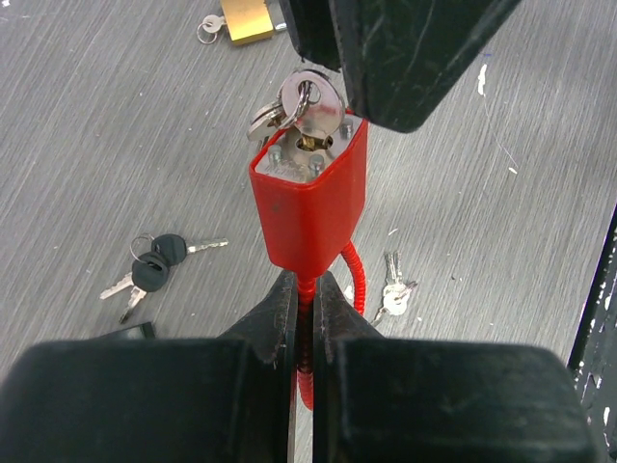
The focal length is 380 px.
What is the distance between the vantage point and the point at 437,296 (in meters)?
0.320

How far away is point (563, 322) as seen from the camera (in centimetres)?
31.8

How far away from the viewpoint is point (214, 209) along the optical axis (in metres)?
0.329

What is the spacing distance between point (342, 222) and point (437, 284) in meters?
0.254

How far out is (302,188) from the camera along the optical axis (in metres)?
0.076

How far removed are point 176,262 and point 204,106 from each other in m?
0.144

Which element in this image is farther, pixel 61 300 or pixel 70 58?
pixel 70 58

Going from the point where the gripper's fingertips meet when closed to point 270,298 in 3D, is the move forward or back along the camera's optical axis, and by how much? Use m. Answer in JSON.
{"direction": "back", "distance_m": 0.041}

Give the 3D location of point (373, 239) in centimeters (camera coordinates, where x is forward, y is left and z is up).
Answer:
(32.7, -5.6, -0.6)

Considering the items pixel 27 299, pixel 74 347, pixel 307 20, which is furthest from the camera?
pixel 27 299

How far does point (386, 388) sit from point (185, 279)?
0.309 meters

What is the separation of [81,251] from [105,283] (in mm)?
35

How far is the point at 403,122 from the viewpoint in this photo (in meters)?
0.061

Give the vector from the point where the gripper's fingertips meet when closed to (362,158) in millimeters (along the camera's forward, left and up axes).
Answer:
(-58, -15, 35)

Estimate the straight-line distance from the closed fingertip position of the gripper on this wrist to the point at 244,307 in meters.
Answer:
0.180

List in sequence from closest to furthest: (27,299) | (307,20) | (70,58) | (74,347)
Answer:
(74,347), (307,20), (27,299), (70,58)

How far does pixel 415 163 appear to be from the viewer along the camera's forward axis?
0.339 m

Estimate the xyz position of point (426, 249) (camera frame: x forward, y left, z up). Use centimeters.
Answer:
(32.6, -10.2, -1.4)

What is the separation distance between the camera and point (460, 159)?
0.340 m

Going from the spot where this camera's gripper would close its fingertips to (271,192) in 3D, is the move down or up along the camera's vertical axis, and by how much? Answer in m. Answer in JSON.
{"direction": "up", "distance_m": 0.025}

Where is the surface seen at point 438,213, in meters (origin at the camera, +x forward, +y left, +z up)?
(0.332, -0.113, 0.017)

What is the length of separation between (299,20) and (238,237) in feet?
0.867

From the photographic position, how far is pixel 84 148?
1.104ft

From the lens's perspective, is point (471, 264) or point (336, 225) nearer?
point (336, 225)

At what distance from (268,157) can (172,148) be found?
0.934 feet

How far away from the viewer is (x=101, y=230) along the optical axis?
1.065 feet

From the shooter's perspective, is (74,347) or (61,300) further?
(61,300)
